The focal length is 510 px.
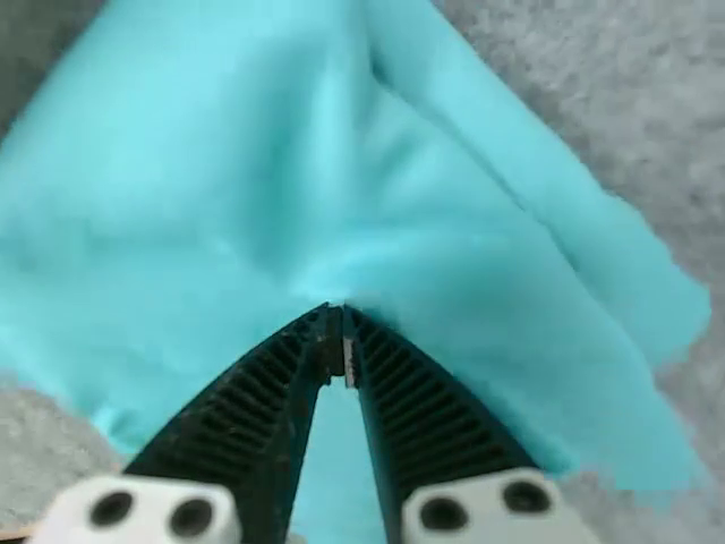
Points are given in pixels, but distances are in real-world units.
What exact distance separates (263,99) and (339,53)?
0.020 metres

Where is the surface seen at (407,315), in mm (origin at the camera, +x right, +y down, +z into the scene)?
(14, 14, 140)

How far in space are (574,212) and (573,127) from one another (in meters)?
0.022

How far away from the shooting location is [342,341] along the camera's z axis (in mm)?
123

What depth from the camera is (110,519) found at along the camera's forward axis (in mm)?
74

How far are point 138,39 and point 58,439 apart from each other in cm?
16.7

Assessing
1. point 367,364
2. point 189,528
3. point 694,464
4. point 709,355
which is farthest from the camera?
point 694,464

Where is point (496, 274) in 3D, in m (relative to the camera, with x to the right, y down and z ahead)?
(0.037, 0.003, 0.134)

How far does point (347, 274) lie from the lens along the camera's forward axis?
0.137 metres

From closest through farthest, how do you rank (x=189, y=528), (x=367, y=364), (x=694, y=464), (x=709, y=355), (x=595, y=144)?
(x=189, y=528)
(x=367, y=364)
(x=595, y=144)
(x=709, y=355)
(x=694, y=464)

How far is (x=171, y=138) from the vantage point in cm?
12.5

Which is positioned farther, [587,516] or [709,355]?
[587,516]

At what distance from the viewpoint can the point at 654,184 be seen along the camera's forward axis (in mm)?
134

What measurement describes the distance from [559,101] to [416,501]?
0.327ft

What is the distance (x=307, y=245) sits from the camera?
13.6 centimetres

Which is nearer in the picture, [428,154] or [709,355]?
[428,154]

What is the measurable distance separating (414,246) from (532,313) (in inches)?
1.48

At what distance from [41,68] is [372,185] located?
0.301 feet

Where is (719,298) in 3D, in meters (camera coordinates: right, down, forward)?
(0.104, 0.010, 0.148)

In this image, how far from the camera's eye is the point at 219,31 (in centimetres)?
11.5

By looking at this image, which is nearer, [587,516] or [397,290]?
[397,290]

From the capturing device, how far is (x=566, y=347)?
142 millimetres

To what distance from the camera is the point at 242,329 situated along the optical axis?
0.491ft
